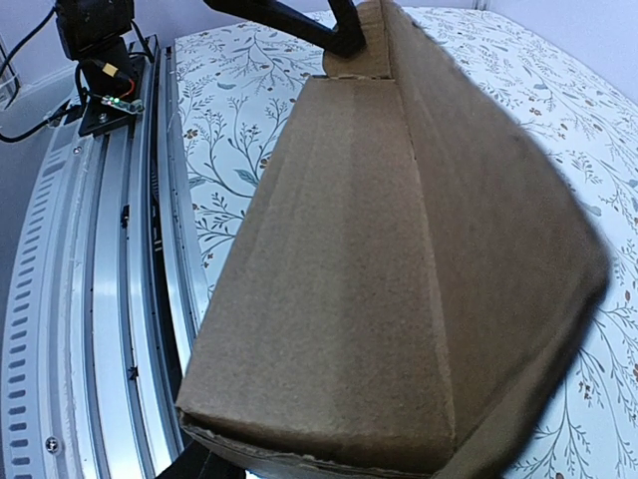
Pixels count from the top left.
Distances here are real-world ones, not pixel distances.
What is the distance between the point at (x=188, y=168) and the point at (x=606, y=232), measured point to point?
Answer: ~361 millimeters
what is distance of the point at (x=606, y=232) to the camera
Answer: ~222 millimeters
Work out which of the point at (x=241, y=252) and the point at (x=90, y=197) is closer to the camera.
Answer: The point at (x=241, y=252)
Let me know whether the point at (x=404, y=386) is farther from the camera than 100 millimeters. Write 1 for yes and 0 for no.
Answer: 0
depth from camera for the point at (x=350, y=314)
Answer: ~74 millimeters
